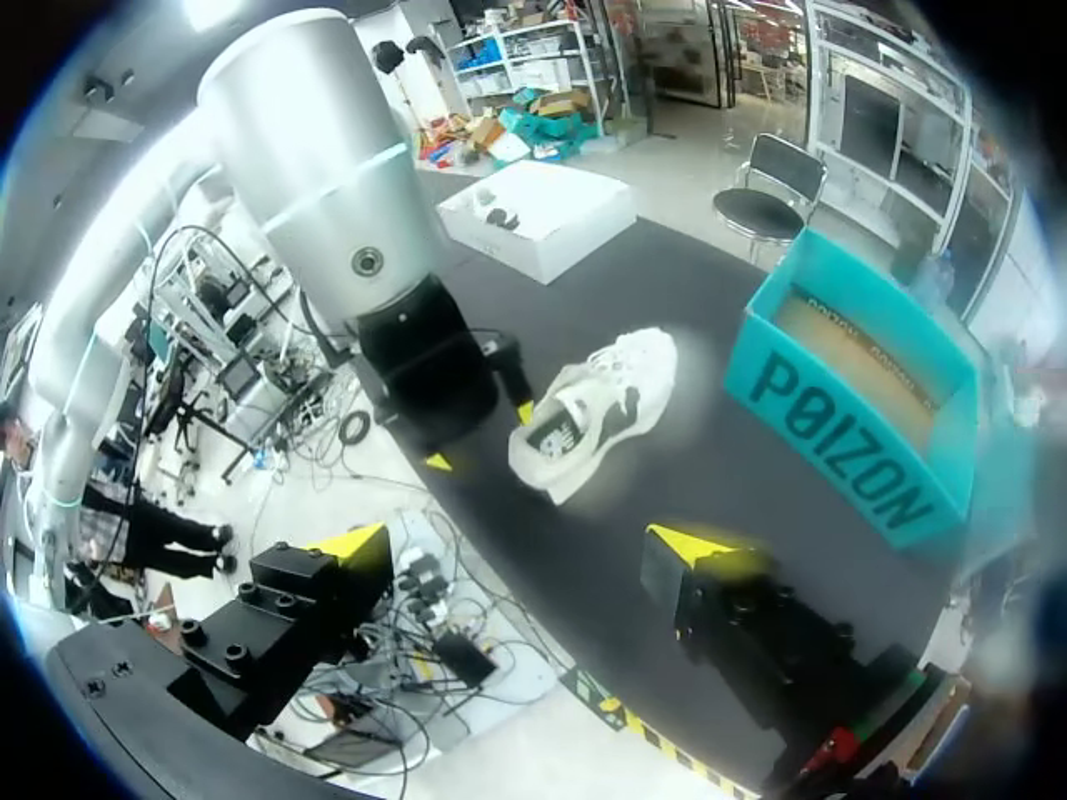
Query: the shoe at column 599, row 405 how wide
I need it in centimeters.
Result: 12.1 centimeters
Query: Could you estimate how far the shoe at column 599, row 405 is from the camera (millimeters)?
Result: 404 millimeters
